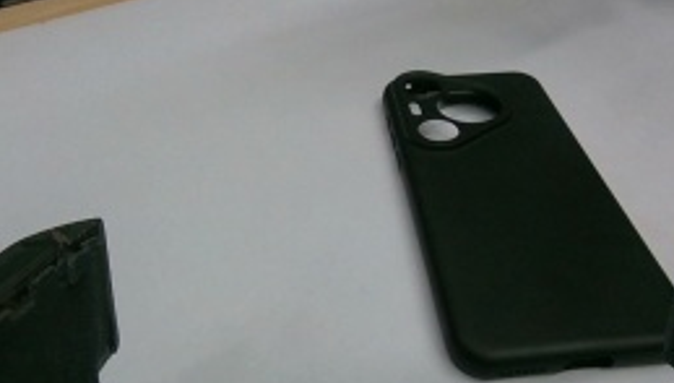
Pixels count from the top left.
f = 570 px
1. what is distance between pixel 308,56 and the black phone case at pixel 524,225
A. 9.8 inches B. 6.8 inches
B.
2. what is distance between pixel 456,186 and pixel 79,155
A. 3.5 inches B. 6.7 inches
B.
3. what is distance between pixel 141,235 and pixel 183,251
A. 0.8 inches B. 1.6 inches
A.
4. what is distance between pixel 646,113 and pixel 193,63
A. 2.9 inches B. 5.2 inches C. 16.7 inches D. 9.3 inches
D.
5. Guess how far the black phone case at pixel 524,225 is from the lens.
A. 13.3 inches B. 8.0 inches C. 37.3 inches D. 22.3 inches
B.
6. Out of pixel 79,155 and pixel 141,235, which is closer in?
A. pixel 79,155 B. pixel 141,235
B.
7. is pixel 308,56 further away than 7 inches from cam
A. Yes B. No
A.
